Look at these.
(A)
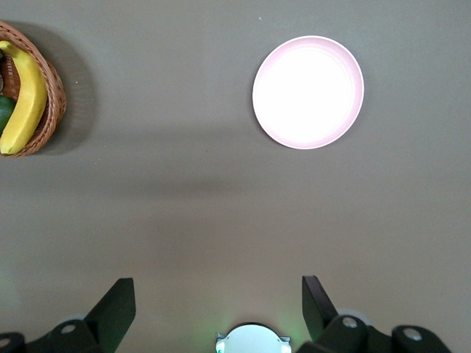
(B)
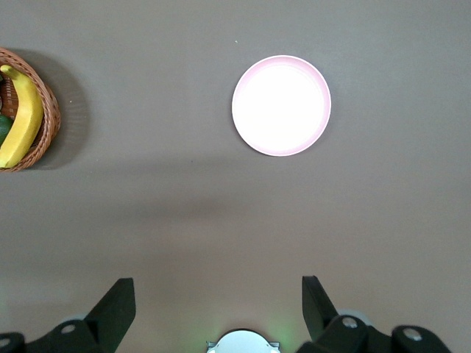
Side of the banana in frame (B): left.
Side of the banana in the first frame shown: left.
